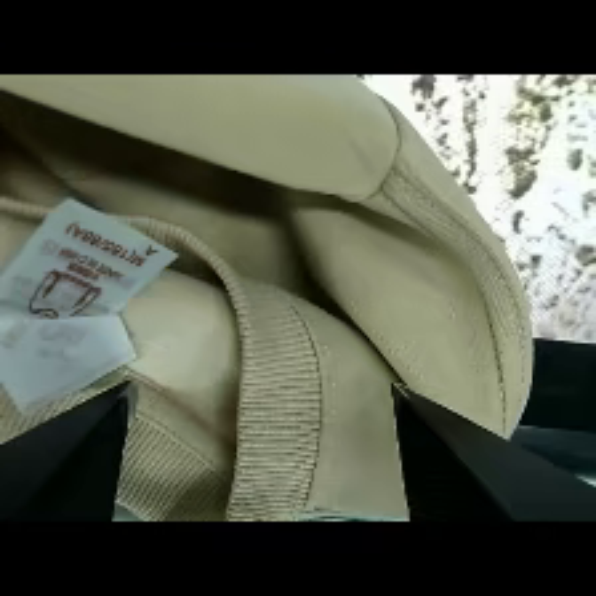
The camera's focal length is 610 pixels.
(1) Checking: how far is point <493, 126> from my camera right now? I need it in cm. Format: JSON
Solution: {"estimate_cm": 21.9}
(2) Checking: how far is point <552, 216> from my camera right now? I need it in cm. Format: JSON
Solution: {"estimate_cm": 23.0}
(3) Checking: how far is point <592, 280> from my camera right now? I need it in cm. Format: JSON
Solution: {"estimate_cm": 23.7}
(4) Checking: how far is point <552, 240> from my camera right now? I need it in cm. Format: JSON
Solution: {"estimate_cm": 23.4}
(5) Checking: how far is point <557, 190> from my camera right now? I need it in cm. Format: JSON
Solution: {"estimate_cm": 22.5}
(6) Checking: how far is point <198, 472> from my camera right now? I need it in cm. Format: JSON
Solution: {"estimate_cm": 16.0}
